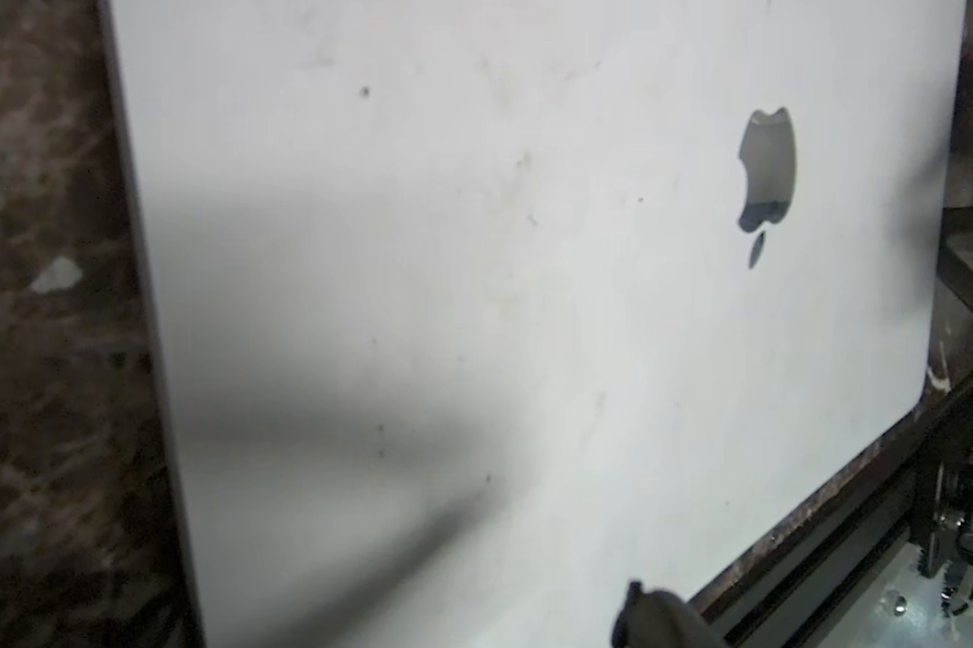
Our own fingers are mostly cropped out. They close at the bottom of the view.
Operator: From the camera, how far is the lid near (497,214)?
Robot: About 10.9 centimeters.
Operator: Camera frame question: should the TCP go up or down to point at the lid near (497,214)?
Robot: Up.
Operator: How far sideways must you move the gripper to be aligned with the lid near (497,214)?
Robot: 1.5 centimeters right.
